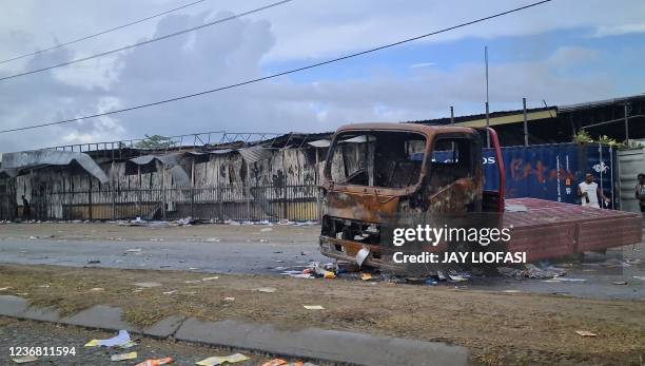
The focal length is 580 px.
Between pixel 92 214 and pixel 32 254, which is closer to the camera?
pixel 32 254

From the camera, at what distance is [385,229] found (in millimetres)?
7531

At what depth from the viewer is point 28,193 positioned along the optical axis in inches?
1230

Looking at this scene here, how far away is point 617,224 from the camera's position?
31.2 ft

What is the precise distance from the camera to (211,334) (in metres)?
5.13

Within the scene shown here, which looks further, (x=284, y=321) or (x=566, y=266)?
(x=566, y=266)

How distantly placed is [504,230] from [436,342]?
384cm

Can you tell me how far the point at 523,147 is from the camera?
1719cm

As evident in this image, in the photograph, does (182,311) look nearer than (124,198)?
Yes

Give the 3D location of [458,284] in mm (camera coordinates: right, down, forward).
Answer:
(1857, 1376, 7824)

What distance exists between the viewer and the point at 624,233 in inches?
381

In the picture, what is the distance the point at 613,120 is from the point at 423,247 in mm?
14936

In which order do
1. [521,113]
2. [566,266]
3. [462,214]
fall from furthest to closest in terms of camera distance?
[521,113] → [566,266] → [462,214]

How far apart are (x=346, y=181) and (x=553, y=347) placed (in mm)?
4585

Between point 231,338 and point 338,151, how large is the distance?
22.8ft

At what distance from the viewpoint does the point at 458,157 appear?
8391 millimetres

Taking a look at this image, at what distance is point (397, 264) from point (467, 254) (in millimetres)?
1014

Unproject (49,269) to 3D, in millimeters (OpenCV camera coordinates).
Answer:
(-4669, 1476, 9820)

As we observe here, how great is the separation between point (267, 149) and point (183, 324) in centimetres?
1752

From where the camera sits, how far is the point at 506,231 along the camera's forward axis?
7.86m

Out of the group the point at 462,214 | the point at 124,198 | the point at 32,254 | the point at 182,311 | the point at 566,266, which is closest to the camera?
the point at 182,311

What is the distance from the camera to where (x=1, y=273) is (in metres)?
9.32

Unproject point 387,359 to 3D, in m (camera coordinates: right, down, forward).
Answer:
(0.48, 1.31, 4.28)
